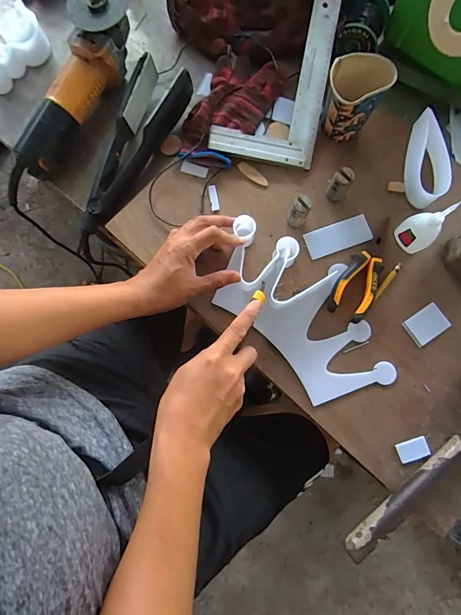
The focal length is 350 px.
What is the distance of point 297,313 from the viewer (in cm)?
48.3

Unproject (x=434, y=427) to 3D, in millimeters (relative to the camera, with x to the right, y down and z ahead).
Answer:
(264, 155, 460)

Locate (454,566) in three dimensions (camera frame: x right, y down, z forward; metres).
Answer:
(0.690, 0.798, 1.105)

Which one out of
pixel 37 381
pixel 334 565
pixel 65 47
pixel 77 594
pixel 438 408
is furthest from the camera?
pixel 334 565

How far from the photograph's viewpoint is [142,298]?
418 mm

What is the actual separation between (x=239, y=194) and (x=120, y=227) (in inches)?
7.01

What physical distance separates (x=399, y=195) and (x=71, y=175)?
1.606ft

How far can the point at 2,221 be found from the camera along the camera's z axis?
4.209ft

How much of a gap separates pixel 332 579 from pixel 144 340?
107.3 cm

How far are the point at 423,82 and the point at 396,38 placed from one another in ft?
0.262

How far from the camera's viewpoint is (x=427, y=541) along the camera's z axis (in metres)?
1.116

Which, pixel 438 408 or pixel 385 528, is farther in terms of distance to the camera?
pixel 438 408

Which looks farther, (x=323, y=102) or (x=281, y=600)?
(x=281, y=600)

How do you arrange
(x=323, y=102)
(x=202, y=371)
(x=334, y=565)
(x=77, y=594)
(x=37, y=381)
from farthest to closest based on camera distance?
(x=334, y=565), (x=323, y=102), (x=37, y=381), (x=202, y=371), (x=77, y=594)

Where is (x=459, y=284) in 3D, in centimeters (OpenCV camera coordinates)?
(31.7, -3.2, 49.0)

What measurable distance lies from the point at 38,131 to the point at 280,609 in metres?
1.399

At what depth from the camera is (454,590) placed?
1.103 meters

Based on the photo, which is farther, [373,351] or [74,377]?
[373,351]

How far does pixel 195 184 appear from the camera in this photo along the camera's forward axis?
520 mm

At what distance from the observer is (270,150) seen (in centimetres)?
51.2

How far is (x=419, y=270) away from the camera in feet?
1.619

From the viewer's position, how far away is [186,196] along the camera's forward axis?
0.517 metres

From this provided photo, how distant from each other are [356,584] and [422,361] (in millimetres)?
1021
